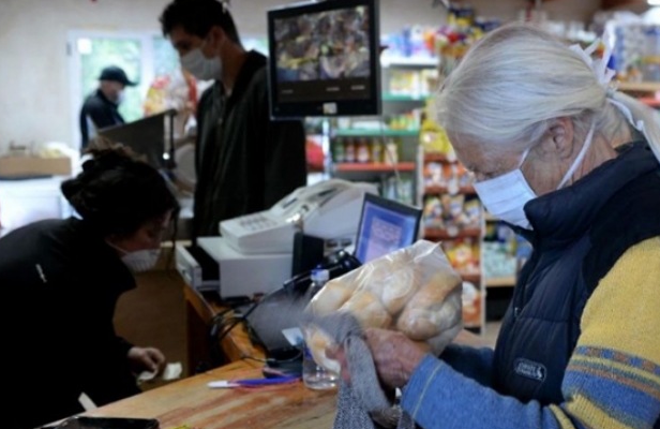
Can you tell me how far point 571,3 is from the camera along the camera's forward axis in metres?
7.13

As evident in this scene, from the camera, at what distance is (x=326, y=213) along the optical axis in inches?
95.4

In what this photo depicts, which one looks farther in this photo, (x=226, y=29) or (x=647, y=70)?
(x=647, y=70)

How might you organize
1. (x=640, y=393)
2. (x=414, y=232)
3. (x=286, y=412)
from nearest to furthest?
1. (x=640, y=393)
2. (x=286, y=412)
3. (x=414, y=232)

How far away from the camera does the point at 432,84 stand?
563cm

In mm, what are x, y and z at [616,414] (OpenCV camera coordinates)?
(359, 250, 948)

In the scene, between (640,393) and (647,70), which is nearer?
(640,393)

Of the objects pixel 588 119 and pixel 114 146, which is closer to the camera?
pixel 588 119

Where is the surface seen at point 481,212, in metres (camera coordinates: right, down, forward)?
(1.09, -0.01, 5.43)

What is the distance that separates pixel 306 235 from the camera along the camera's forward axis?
2360 mm

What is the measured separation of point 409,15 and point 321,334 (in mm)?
5801

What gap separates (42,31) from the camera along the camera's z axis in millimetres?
6010

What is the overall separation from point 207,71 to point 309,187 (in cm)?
84

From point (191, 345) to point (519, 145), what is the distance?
2.07 metres

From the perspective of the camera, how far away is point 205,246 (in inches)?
102

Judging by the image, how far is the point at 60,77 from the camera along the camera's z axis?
610cm

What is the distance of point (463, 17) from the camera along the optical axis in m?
6.29

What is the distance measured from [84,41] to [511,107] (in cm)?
566

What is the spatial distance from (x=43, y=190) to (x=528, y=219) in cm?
410

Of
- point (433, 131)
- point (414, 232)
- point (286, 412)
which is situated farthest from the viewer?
point (433, 131)

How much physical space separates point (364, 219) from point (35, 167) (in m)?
3.94

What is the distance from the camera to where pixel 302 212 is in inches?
96.4

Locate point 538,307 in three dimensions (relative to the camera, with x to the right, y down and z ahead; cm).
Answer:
(31, 14, 114)
